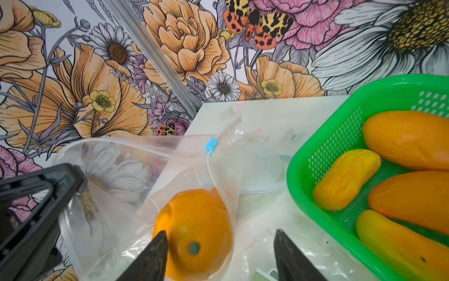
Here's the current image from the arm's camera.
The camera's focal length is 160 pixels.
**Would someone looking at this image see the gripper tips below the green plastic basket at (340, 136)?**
yes

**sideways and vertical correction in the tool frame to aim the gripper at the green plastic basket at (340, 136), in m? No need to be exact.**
right 0.21 m; down 0.02 m

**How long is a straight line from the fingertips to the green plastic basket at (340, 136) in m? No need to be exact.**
around 0.29 m

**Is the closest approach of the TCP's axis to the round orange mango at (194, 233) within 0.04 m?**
yes

